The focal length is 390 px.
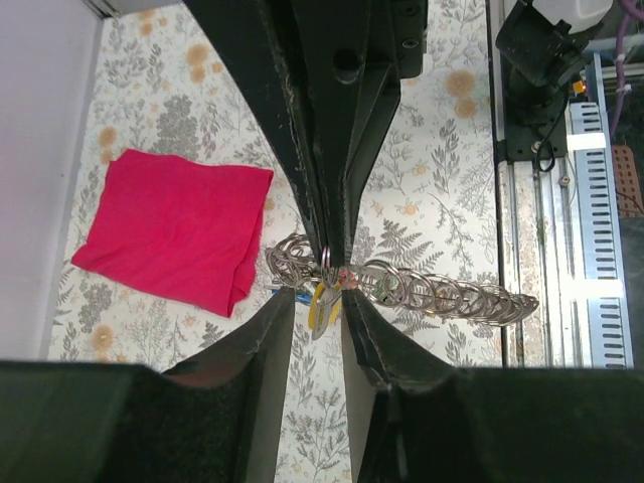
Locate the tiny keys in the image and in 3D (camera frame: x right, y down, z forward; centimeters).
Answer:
[322,303], at (-0.1, 2.4, 16.7)

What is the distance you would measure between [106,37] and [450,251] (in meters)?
0.768

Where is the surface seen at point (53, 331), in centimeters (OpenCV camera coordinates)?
(-45.7, 14.3, 65.3)

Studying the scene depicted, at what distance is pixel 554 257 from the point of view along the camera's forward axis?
472 millimetres

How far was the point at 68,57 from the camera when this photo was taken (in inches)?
28.82

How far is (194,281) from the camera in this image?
1.897ft

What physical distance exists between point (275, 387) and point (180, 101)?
2.250 feet

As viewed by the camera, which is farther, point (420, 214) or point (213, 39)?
point (420, 214)

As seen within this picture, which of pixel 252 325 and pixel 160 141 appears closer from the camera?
pixel 252 325

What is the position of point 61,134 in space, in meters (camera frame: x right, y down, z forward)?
(-0.486, -0.209, 0.716)

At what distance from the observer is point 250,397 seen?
67mm

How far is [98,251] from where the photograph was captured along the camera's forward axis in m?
0.630

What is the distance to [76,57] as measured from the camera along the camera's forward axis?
748 mm

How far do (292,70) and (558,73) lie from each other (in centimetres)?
40.1

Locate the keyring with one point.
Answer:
(433, 294)

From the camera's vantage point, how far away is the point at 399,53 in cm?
14.6

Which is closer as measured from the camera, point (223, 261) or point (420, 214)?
point (420, 214)

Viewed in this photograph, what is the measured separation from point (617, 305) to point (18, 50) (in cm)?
95.1

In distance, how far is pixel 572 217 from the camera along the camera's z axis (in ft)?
1.558
